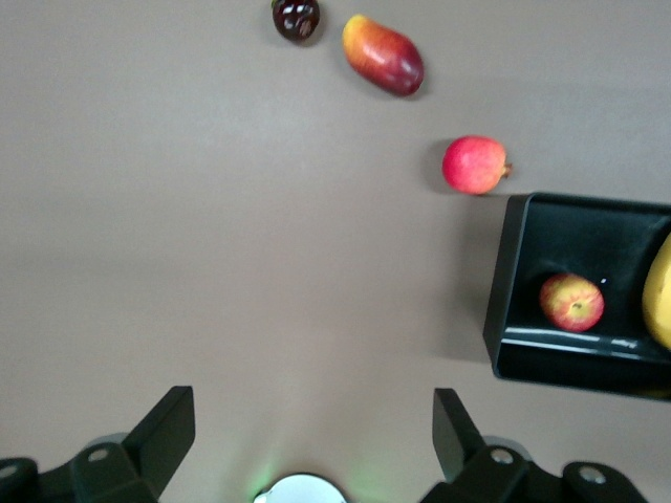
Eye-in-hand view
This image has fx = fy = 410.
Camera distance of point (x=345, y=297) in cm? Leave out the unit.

62.7

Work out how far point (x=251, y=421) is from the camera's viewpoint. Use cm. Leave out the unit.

69.4

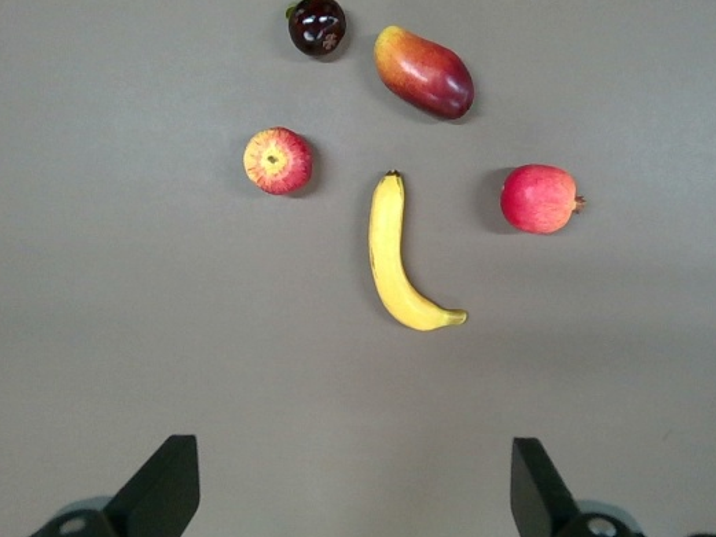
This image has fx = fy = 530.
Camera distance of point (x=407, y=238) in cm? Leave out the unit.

62.2

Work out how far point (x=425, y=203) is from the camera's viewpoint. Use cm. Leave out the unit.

61.5

